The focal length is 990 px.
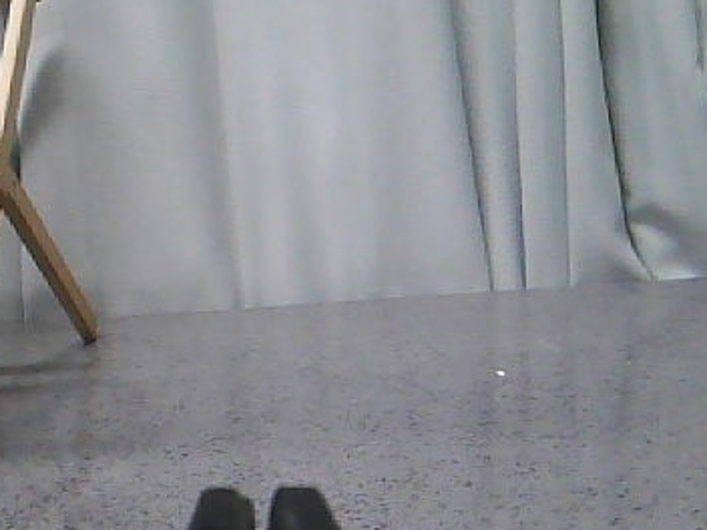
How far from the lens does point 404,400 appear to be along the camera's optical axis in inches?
21.72

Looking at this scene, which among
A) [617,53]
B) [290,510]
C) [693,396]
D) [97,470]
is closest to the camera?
[290,510]

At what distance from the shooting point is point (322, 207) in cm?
78.2

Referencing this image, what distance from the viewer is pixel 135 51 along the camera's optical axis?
740mm

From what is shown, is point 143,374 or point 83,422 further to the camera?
point 143,374

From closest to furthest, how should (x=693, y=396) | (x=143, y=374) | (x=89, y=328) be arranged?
(x=693, y=396) → (x=143, y=374) → (x=89, y=328)

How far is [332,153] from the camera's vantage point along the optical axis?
0.770 m

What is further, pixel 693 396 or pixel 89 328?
pixel 89 328

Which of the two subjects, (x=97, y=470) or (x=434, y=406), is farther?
(x=434, y=406)

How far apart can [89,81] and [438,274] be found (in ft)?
1.007

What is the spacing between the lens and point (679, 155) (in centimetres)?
74.9

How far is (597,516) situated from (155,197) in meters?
0.468

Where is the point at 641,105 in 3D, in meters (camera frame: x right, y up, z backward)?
(0.208, 0.116, -0.749)

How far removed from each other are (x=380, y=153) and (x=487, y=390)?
25.9cm

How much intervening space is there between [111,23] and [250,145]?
0.460 ft

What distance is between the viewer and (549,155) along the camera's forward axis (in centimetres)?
75.4

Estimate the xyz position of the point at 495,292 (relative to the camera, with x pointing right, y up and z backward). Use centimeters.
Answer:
(10.8, -2.1, -77.7)

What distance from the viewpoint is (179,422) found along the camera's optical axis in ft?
1.768

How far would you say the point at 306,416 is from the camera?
0.537 meters

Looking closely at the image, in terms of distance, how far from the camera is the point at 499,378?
57.9 centimetres

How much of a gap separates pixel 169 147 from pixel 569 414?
0.389m

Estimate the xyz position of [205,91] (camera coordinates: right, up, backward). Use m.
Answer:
(-0.115, 0.136, -0.768)

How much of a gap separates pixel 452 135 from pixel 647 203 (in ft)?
0.506
